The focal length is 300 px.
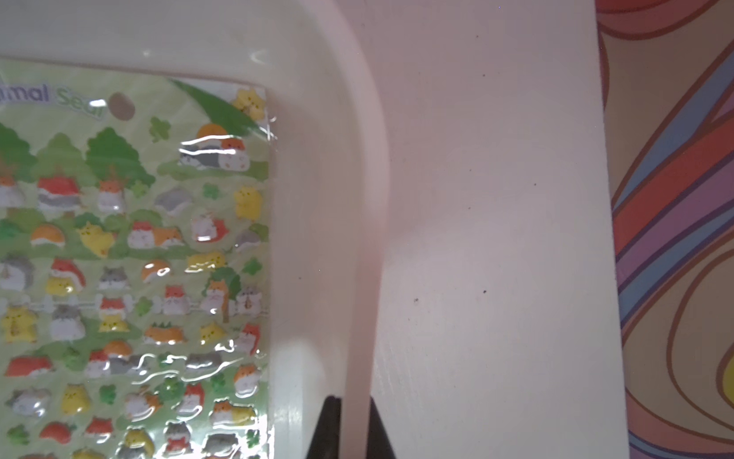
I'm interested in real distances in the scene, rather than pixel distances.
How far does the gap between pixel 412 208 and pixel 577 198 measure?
12.6cm

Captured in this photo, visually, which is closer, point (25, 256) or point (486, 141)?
point (25, 256)

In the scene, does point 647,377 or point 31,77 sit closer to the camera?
point 31,77

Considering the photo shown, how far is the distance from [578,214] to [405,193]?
0.133 meters

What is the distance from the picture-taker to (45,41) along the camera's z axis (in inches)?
3.61

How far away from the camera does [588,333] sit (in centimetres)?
22.3

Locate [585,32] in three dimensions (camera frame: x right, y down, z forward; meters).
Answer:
(0.138, -0.116, 0.205)

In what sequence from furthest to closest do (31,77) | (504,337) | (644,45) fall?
(644,45)
(504,337)
(31,77)

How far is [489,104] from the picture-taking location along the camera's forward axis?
17.8 centimetres

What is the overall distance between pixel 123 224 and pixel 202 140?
0.039m

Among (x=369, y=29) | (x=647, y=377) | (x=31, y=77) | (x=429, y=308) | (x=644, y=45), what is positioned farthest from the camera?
(x=647, y=377)

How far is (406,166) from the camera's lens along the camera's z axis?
0.522ft

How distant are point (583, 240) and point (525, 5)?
0.469 ft

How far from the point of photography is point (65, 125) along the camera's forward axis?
0.091m

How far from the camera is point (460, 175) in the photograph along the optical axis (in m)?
0.172

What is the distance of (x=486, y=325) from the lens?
0.609 ft

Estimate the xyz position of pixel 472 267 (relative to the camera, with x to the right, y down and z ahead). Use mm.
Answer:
(61, 21, 179)

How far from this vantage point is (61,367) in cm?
9.7

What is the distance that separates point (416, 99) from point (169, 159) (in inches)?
4.63

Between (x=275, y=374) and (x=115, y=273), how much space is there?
74 millimetres

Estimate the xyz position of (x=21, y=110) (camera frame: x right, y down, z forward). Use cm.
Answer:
(-10.9, -3.5, 8.8)

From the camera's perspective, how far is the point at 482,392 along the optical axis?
0.614 feet

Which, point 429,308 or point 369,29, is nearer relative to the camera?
point 369,29
